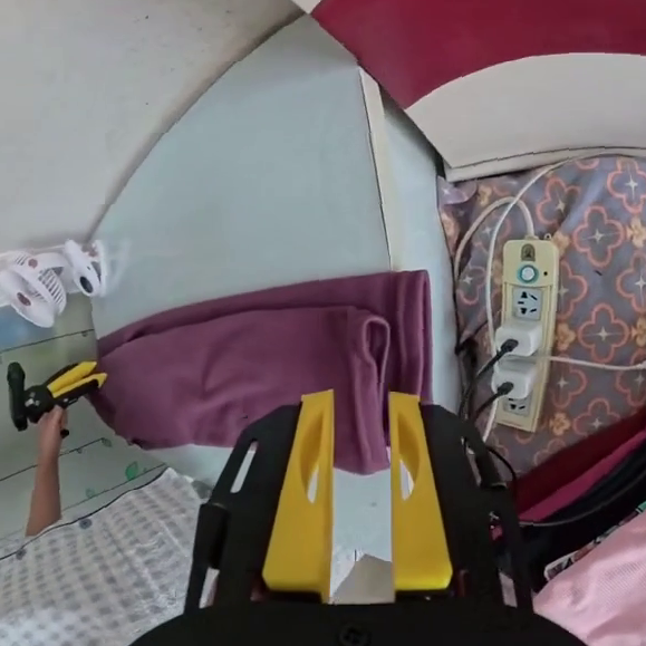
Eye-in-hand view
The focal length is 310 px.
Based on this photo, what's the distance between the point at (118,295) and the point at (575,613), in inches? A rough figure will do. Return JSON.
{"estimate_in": 34}

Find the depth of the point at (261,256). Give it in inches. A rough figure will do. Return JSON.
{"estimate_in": 12}

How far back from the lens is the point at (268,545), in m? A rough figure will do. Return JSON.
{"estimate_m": 0.06}

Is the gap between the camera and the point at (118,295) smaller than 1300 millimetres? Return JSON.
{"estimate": true}

